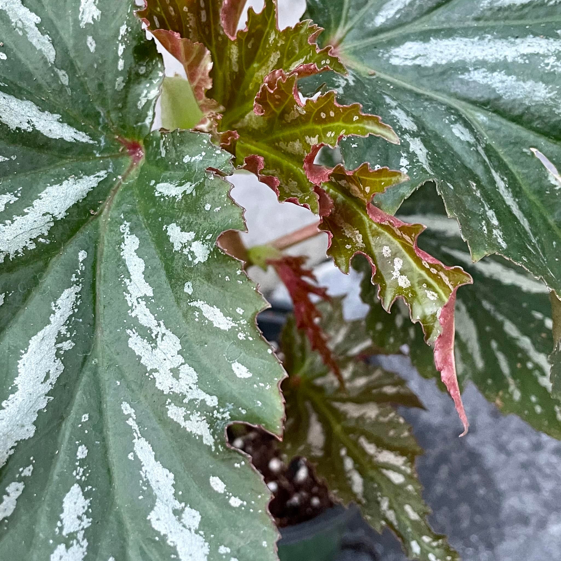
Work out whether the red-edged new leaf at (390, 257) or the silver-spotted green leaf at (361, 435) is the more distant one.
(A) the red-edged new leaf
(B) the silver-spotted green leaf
(B)
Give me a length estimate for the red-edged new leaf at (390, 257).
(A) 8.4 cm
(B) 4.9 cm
(A)
